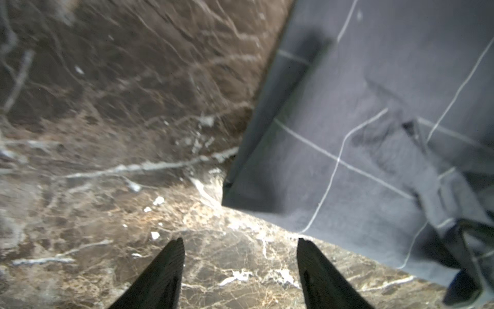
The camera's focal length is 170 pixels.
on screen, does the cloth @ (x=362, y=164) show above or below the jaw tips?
above

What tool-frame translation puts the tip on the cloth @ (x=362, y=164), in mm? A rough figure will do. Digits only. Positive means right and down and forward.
79, -29, 36

